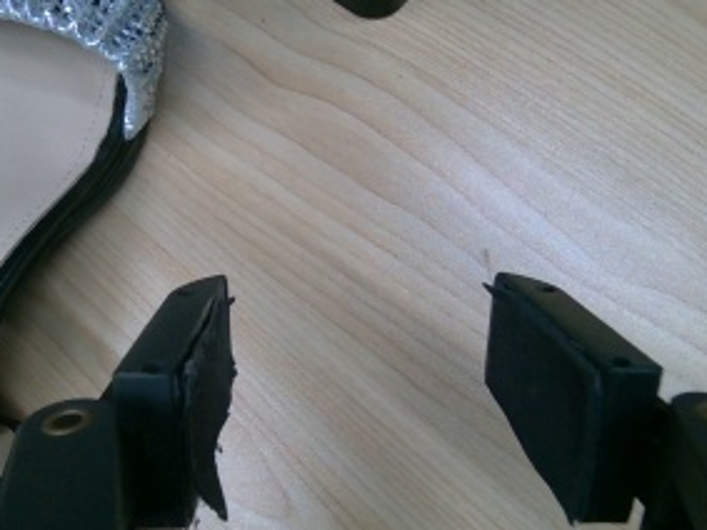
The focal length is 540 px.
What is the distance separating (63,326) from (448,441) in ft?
0.430

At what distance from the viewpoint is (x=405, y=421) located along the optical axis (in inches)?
6.67

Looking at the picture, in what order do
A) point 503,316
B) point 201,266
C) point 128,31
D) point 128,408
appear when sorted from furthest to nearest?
point 201,266, point 128,31, point 503,316, point 128,408

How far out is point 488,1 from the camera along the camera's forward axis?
198mm

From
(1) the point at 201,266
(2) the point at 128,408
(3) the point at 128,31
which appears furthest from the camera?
(1) the point at 201,266

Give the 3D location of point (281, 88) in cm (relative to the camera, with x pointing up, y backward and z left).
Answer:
(6.2, -19.1, 2.6)

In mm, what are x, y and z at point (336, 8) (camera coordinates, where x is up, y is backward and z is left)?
(93, -198, 7)

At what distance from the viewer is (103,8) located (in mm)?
151

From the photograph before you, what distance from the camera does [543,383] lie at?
0.086m

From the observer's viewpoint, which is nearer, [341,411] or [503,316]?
[503,316]

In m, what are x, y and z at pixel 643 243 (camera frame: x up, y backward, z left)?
(0.007, -0.180, -0.093)

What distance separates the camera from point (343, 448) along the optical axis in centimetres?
16.8

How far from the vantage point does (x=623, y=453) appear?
0.074 m

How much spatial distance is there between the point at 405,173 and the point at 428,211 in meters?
0.015

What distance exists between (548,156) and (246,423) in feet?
0.435

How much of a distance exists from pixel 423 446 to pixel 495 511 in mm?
28

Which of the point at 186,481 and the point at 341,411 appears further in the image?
the point at 341,411

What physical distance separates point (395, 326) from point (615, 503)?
102 mm

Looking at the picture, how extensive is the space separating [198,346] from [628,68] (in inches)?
7.13

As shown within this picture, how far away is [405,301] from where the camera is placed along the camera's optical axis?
0.580 feet

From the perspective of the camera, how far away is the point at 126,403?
0.220ft

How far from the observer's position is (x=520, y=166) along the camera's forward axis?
0.610ft

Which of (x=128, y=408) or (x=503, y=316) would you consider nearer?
(x=128, y=408)
